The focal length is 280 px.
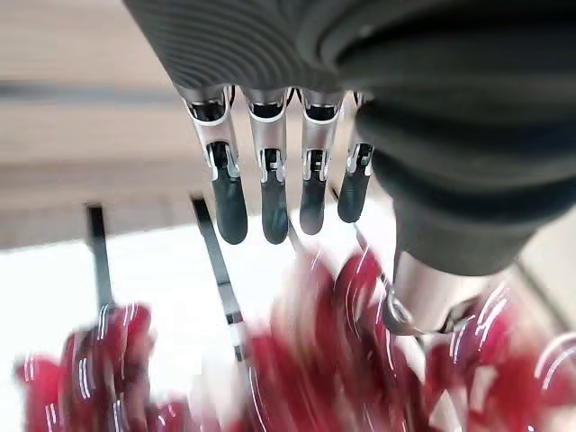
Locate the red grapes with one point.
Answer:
(342, 361)

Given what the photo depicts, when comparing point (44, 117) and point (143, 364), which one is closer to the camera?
point (143, 364)

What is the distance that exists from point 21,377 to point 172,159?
0.504 feet

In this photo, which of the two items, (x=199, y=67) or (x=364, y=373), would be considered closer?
(x=199, y=67)

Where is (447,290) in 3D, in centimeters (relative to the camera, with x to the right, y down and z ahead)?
(4.2, 1.5, 7.8)

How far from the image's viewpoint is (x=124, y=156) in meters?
0.200

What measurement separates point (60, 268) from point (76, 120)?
8.9cm

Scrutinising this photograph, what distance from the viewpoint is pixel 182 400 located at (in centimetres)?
11.3

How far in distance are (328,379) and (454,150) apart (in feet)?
0.295

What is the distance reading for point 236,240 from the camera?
0.127 m

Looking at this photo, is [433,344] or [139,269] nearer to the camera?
[433,344]

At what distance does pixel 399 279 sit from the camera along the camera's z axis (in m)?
0.088

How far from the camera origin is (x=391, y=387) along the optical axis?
0.349 feet

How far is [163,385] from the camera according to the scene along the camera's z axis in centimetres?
11.5

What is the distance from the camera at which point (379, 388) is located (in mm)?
106

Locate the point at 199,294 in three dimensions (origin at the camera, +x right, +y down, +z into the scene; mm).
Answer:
(-64, 41, 193)

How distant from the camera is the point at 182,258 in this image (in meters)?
0.203

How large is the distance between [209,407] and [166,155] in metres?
0.171
